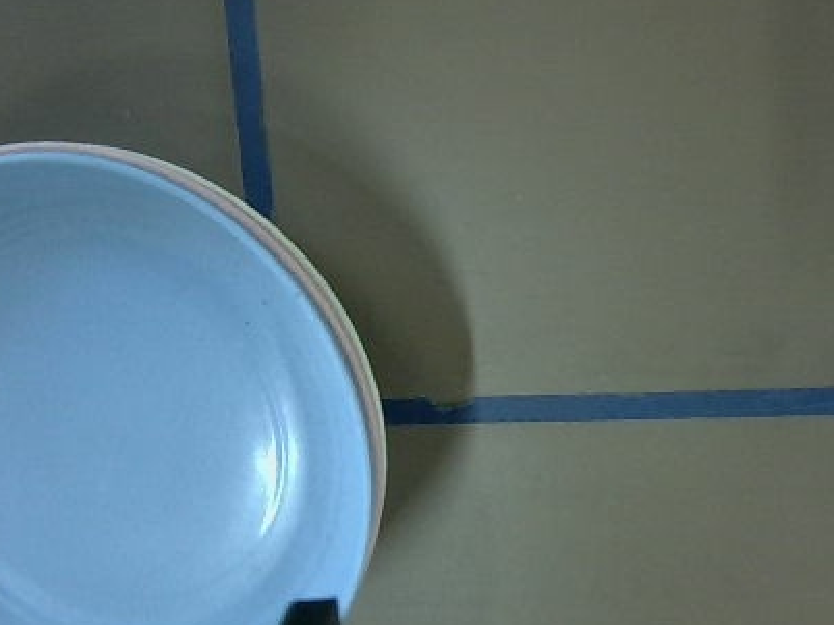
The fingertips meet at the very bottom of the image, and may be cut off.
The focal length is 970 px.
Only counting the approach direction, the light blue plate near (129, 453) is forward of the fingertip plane by 201 mm.
Taken left-right from the claw, the light blue plate is located 169 mm left.
